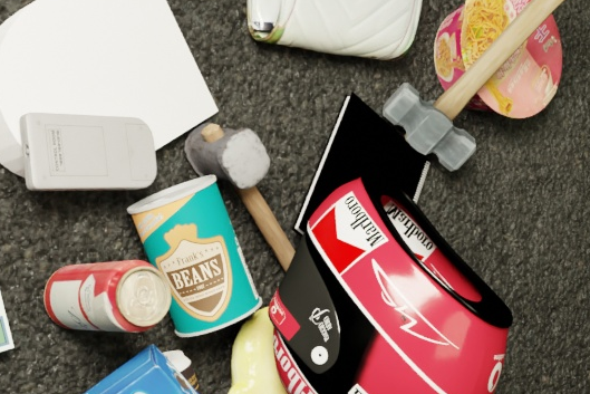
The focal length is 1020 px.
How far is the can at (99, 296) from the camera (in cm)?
99.4
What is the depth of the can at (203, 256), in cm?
108.7
